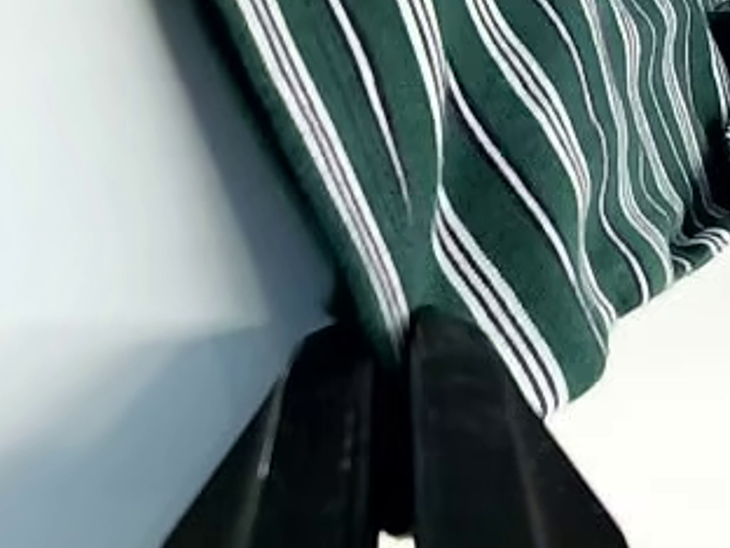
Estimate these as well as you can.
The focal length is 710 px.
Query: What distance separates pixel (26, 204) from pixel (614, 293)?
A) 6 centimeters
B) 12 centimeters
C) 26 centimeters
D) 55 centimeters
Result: B
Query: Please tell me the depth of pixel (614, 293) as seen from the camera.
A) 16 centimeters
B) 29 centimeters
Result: A
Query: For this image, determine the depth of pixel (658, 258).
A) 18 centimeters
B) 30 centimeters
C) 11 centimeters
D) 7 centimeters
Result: A
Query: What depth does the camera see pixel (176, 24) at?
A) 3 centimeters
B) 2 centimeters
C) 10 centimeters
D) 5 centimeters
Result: C
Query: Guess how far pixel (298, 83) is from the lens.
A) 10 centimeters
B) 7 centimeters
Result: A
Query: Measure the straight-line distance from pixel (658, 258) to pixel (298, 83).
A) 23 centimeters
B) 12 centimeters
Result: B
